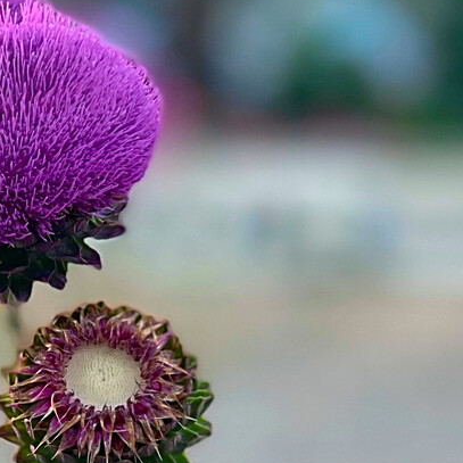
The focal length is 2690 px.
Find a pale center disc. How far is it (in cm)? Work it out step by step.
Position in the image: (101, 374)
Endpoints: (67, 366), (140, 383)
Span in the image = √((140 - 67)² + (383 - 366)²) = 75 px
True span ≈ 1.5 cm
Depth = focal length × true span / span in the image = 2690 × 1.5 / 75 = 53.8 cm
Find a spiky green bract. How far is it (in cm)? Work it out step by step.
Position in the image: (94, 429)
Endpoints: (3, 438), (207, 385)
Span in the image = √((207 - 3)² + (438 - 385)²) = 211 px
True span ≈ 4.2 cm
Depth = focal length × true span / span in the image = 2690 × 4.2 / 211 = 53.5 cm
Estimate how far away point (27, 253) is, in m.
0.540
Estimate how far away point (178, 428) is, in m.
0.545
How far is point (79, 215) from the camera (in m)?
0.540
